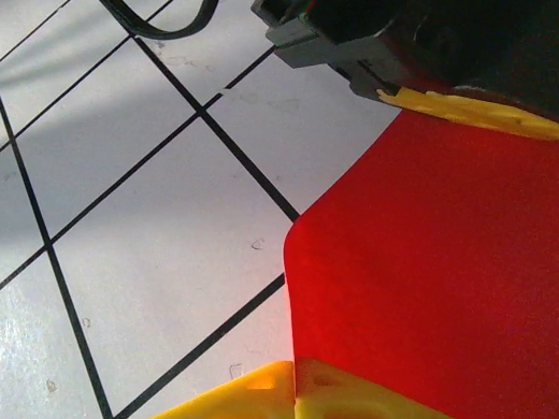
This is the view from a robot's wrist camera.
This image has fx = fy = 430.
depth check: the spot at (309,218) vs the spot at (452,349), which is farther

the spot at (309,218)

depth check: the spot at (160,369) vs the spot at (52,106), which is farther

the spot at (52,106)

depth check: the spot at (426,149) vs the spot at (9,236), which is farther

the spot at (9,236)

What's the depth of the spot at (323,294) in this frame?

approx. 14.2 cm

